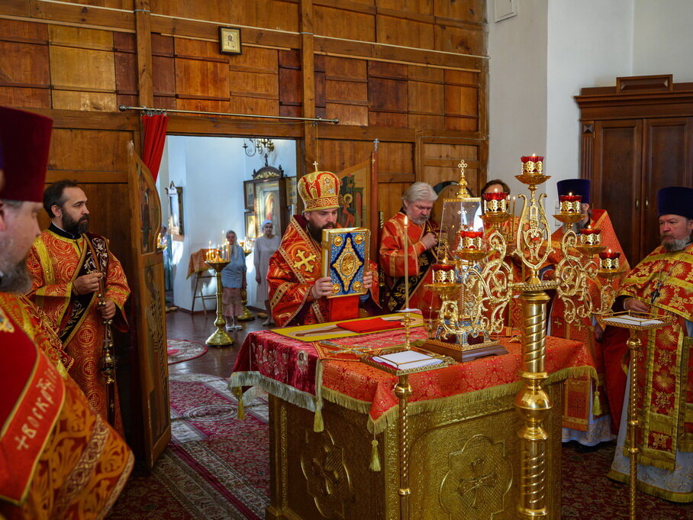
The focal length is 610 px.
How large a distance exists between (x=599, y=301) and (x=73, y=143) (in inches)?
160

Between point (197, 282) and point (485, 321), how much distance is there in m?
8.74

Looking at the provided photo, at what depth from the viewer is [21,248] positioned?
3.73 feet

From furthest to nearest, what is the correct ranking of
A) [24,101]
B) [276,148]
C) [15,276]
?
[276,148] → [24,101] → [15,276]

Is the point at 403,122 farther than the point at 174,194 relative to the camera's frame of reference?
No

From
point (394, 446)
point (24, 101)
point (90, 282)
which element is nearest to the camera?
point (394, 446)

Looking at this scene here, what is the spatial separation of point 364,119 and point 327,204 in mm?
2610

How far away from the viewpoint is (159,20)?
16.4 ft

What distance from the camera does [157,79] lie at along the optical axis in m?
5.03

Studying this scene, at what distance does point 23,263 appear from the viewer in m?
1.18

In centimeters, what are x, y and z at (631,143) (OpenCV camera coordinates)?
(291, -119, 629)

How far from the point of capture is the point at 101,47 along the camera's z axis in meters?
4.75

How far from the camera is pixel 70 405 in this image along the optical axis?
1193 mm

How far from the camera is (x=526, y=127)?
6.52 meters

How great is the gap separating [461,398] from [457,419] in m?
0.17

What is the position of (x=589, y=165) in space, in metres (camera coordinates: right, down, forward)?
(2.53, -0.99, 6.41)

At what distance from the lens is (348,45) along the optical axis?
6.03m

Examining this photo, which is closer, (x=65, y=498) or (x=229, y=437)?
(x=65, y=498)

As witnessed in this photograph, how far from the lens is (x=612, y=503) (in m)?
3.60

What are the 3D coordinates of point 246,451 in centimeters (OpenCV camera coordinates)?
(-74, 143, 452)

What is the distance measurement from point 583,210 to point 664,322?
166cm

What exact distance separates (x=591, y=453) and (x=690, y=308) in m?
1.37

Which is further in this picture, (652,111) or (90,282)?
(652,111)
